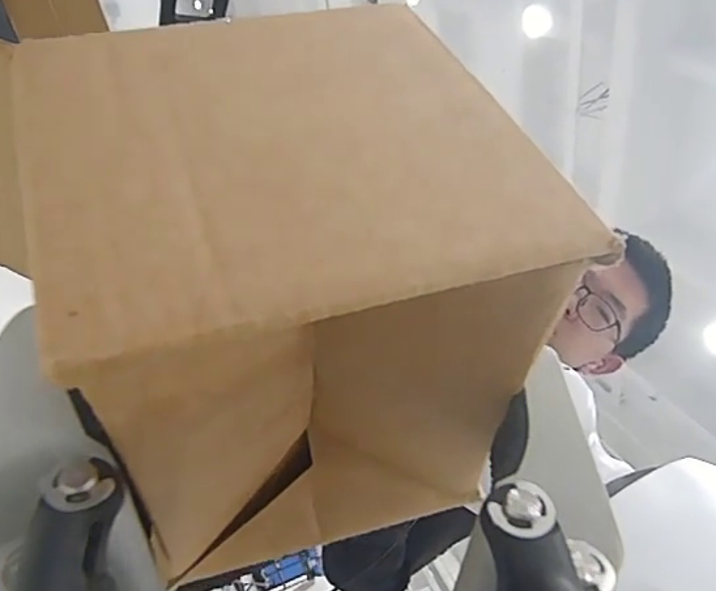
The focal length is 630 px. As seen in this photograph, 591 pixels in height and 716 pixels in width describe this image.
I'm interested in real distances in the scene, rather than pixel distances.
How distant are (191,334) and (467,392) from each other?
0.055 meters

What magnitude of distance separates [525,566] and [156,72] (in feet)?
0.318

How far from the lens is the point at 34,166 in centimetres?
8.9

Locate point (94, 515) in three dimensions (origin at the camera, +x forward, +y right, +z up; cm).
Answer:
(8.1, -3.6, -3.0)

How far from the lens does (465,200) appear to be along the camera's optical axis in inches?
3.60

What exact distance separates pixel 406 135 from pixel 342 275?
3.3 centimetres

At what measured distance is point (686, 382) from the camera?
4.413 metres

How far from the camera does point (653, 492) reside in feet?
1.200

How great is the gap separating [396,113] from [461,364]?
0.140 feet

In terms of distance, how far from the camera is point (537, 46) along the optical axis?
467.8 cm

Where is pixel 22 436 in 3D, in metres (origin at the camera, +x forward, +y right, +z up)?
(0.092, -0.052, -0.022)

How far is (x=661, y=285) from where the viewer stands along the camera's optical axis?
3.094ft

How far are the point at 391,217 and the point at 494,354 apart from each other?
0.100 ft

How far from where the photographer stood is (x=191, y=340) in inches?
2.85

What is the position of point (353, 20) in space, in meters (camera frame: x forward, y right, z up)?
(0.126, -0.001, 0.054)

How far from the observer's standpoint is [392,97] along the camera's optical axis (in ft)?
0.359

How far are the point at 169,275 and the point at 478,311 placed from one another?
46 mm

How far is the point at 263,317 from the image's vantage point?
75 mm
